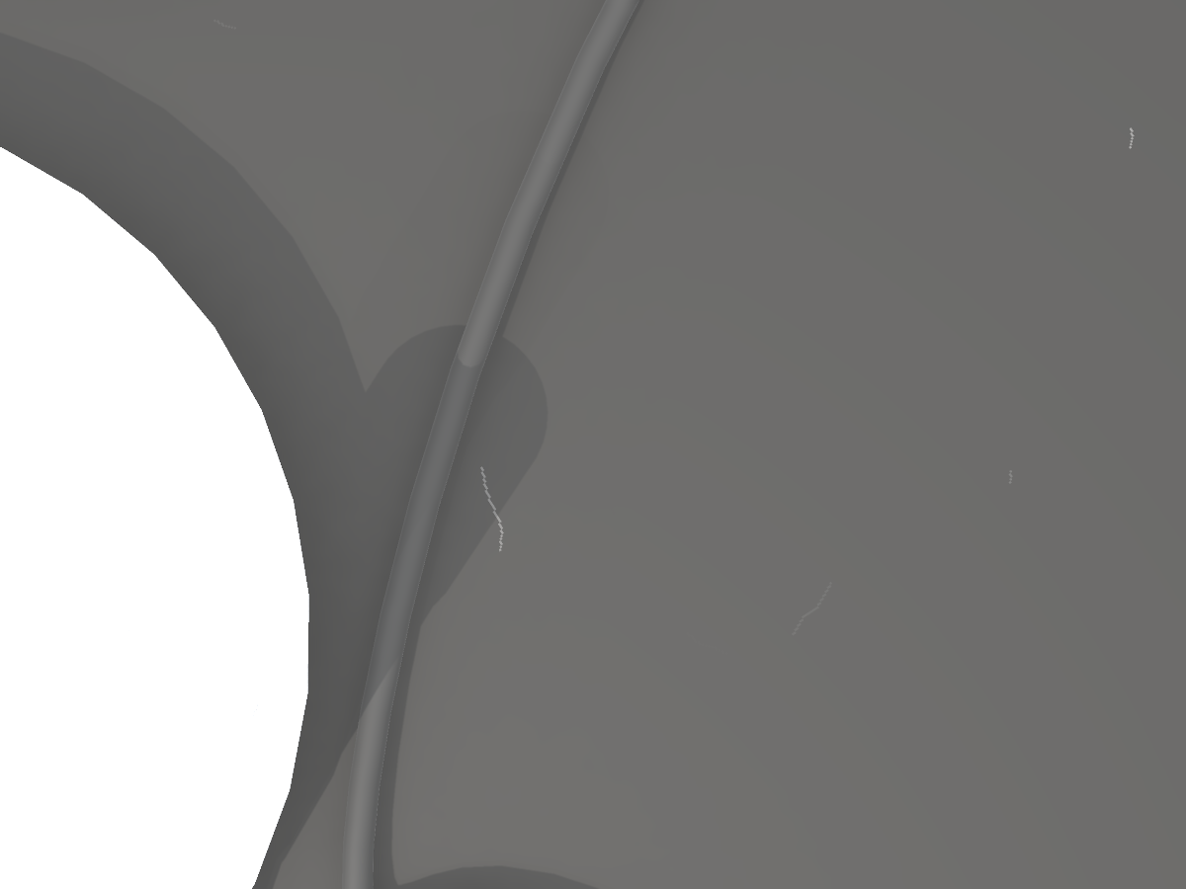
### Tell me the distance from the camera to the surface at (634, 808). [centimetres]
roughly 43.3 centimetres

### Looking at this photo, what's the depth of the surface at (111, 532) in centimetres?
roughly 43.0 centimetres

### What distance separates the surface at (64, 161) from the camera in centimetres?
roughly 44.4 centimetres

